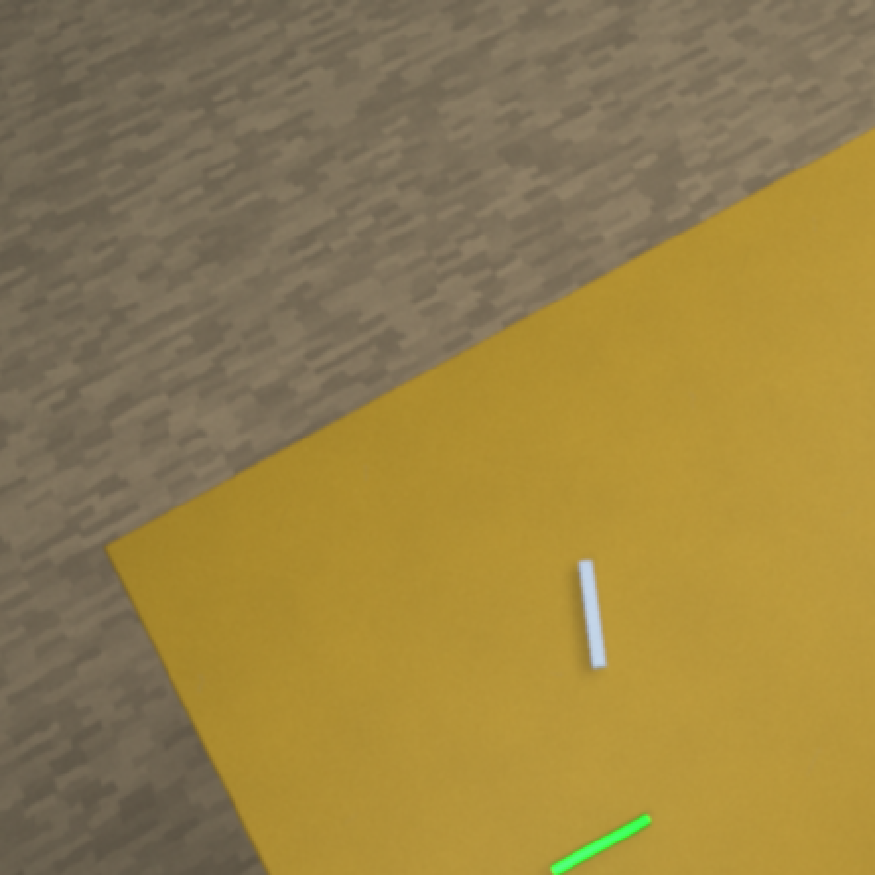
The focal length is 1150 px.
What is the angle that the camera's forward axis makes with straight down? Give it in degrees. 23°
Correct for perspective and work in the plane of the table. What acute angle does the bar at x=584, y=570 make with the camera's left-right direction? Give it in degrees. 86°
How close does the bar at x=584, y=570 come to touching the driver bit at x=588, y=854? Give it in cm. 9.6 cm
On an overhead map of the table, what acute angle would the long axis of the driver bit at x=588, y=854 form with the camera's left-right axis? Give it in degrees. 26°
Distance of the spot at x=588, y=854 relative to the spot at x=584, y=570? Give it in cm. 18.3 cm
